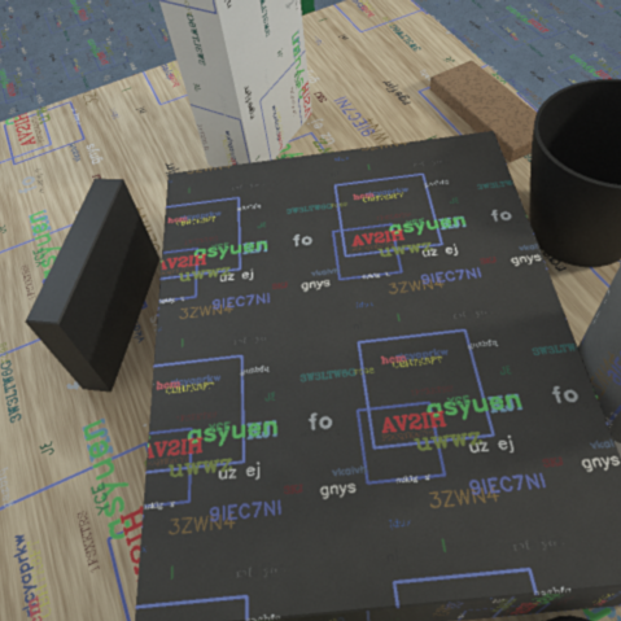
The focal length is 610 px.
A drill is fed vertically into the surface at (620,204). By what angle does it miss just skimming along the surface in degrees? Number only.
7
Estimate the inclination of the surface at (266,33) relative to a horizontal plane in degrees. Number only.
90
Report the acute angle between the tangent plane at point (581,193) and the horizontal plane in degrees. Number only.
83
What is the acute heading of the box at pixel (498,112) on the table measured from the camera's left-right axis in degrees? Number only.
63
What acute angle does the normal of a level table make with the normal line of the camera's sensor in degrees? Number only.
35
